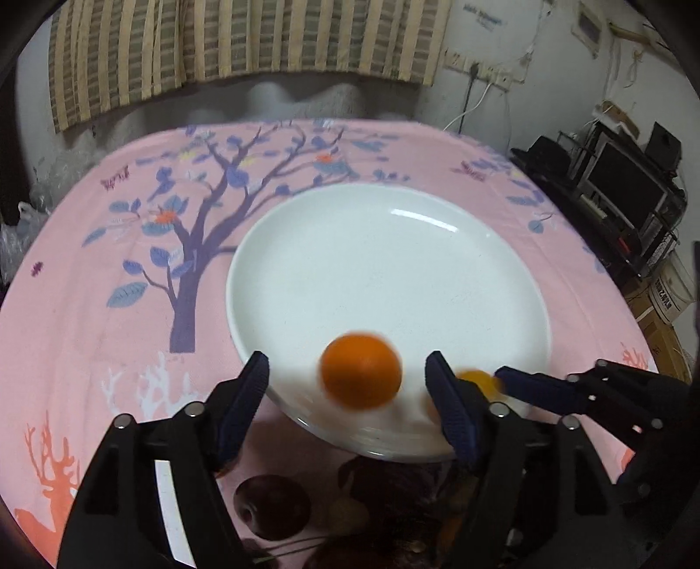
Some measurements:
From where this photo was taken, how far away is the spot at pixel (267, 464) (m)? about 0.127 m
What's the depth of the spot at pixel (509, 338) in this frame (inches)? about 7.6 in
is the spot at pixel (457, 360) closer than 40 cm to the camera yes
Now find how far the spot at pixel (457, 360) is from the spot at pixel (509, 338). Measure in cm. about 5.7 cm
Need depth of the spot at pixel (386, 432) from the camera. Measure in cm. about 13.8 cm
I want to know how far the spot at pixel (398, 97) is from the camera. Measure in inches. about 31.3 in
